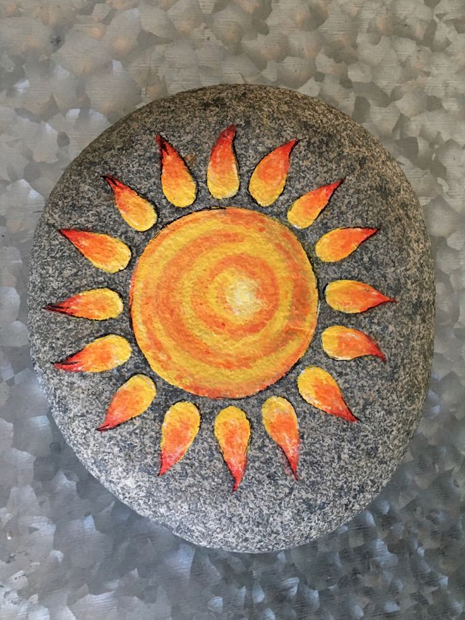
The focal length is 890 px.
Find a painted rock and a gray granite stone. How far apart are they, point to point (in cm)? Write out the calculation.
Painted rock: pixel (234, 316), depth ≈ 19.8 cm
Gray granite stone: pixel (361, 379), depth ≈ 19.8 cm
Gap across the image ≈ 3.1 cm
Depth gap = 19.8 - 19.8 = 0.0 cm
Straight-line distance = √(gap across the image² + depth gap²) = √(3.1² + 0.0²) = 3.1 cm
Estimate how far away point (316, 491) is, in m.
0.197
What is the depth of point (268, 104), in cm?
20.6
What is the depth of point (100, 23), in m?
0.240
